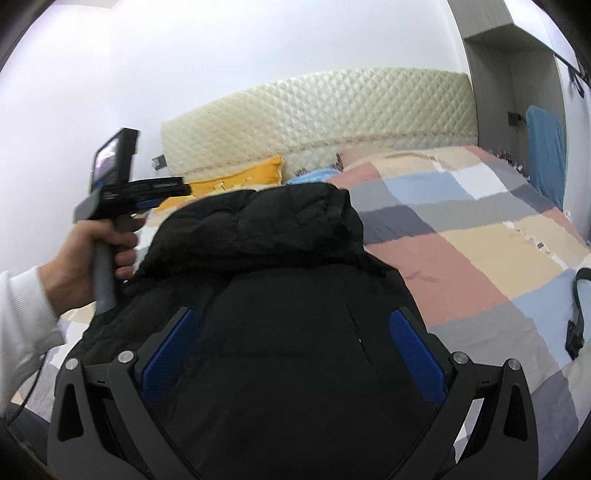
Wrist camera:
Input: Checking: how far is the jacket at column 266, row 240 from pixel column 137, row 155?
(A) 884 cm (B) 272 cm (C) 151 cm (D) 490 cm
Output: C
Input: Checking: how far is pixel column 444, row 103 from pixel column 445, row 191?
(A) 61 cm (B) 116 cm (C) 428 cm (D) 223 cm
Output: A
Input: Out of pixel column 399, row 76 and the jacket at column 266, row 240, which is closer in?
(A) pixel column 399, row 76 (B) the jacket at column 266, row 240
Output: B
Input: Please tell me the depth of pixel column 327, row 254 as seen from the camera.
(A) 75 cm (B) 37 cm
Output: B
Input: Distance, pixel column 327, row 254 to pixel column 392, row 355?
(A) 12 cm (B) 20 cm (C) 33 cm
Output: B
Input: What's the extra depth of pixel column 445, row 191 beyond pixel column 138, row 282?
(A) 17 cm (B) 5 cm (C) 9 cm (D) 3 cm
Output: A
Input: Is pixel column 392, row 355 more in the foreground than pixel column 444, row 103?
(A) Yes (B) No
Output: A
